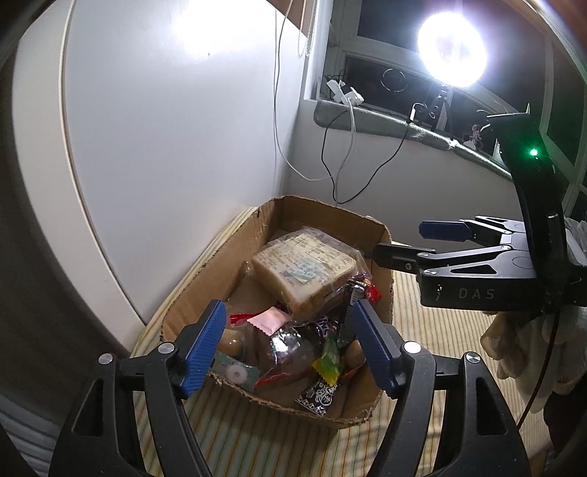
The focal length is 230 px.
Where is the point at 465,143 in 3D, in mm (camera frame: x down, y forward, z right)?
(-569, 886, 986)

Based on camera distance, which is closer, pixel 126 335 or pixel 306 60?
pixel 126 335

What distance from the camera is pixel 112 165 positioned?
0.13 metres

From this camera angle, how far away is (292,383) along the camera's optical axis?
6.89 inches

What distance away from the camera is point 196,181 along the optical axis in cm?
25.0

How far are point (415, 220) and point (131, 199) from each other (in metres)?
0.74

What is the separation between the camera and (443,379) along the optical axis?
56 millimetres

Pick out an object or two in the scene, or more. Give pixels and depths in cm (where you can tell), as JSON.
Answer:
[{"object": "bright lamp", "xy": [453, 48]}, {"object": "white wall panel", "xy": [165, 128], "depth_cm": 16.8}, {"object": "black patterned packet", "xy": [317, 396], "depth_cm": 15.5}, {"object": "window sill", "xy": [385, 125]}, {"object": "white cloth", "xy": [528, 349]}, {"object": "torn cardboard box", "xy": [206, 272], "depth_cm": 19.9}]

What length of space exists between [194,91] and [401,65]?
1.31 meters

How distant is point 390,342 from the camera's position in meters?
0.08

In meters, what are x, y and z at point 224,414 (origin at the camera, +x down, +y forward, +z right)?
(0.144, 0.146, -0.055)

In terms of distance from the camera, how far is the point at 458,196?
1.844 feet

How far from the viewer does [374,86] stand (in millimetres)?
1345

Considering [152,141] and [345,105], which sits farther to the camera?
[345,105]

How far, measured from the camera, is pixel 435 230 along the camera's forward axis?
0.19 meters

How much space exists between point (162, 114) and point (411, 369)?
244mm

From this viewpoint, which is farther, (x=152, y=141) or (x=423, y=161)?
(x=423, y=161)

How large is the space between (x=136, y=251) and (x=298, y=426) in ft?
0.70
